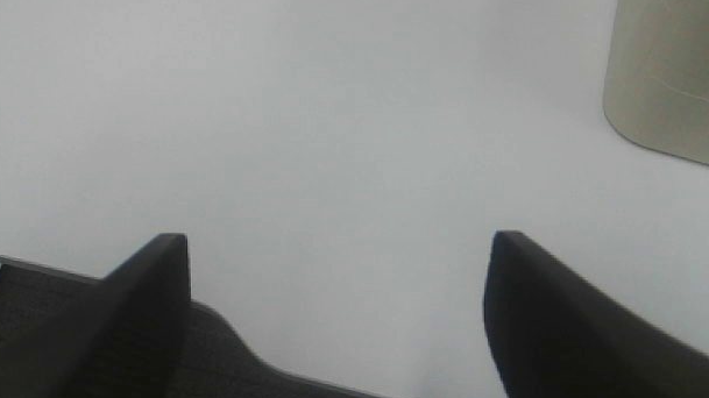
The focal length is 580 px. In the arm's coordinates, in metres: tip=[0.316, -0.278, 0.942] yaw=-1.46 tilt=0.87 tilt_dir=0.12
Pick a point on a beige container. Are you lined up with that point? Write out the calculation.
Beige container: pixel (668, 16)
Where the gripper would land, going straight down: (331, 378)
Error right in the image ≈ 0.167 m
Error up in the image ≈ 0.155 m
Image right, in the arm's axes = (cos(yaw), sin(yaw)) = (cos(-1.46), sin(-1.46)) = (0.111, -0.994)
Image up, in the arm's axes = (-sin(yaw), cos(yaw)) = (0.994, 0.111)
Move = error right × image right + error up × image up = 0.167 × (0.111, -0.994) + 0.155 × (0.994, 0.111) = (0.173, -0.149) m
Goal = tip + move = (0.316, -0.278) + (0.173, -0.149) = (0.489, -0.427) m
Distance to move = √(0.173² + (-0.149)²) = 0.228 m
Lined up (within 0.02 m)? 0.228 ≥ 0.02, so no
